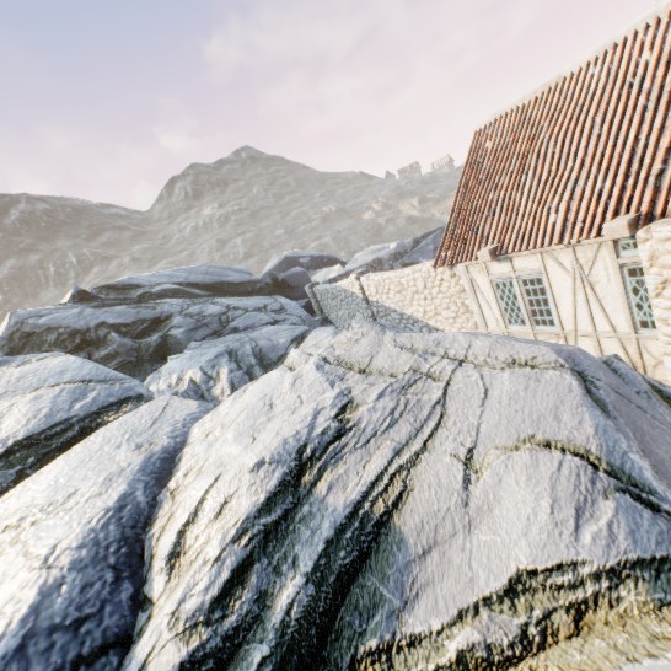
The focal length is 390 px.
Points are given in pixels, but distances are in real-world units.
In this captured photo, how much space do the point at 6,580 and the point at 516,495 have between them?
454 centimetres

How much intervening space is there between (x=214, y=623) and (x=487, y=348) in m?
3.33

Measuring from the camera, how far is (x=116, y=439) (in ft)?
20.4

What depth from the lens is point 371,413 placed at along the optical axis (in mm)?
3877

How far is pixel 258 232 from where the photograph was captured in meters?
78.9

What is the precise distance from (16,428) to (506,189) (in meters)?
11.3

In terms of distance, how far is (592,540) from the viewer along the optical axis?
2189 mm

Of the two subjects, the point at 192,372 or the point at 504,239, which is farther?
the point at 192,372

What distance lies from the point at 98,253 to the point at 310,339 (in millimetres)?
83144

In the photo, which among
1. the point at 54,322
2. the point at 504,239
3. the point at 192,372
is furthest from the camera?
the point at 54,322

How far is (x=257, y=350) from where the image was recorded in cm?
1270

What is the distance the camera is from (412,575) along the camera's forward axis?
2674mm

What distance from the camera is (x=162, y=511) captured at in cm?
431

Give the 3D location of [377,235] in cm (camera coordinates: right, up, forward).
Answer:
(696, 1602, 6340)

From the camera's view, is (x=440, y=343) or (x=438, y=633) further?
(x=440, y=343)

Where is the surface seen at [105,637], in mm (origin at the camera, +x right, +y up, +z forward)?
(-1820, -2397, 3150)

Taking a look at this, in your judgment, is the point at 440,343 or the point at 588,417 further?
the point at 440,343

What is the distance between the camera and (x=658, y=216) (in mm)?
5718

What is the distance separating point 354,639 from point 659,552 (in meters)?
1.93

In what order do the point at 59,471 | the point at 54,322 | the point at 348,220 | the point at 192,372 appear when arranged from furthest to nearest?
1. the point at 348,220
2. the point at 54,322
3. the point at 192,372
4. the point at 59,471

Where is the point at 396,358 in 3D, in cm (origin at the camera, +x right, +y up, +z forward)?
(72, -27, 456)

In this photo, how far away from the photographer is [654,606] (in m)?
1.90

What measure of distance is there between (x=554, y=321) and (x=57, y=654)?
354 inches
